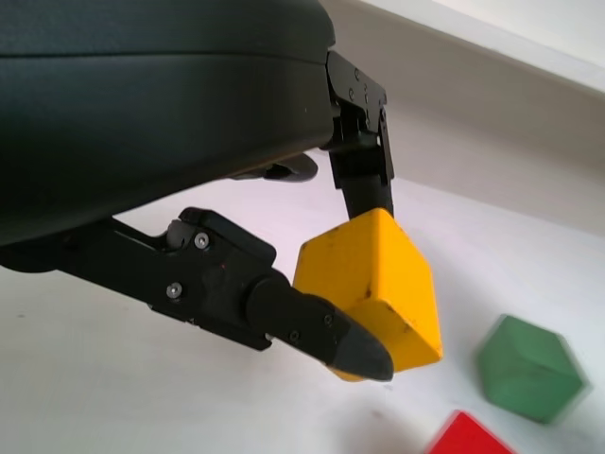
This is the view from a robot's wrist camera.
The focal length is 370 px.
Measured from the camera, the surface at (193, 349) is 211 mm away.
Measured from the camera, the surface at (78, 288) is 219 mm away.
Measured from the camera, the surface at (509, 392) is 225 mm away.
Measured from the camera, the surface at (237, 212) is 316 mm away.
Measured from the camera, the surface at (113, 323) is 208 mm away.
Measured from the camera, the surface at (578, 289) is 364 mm away.
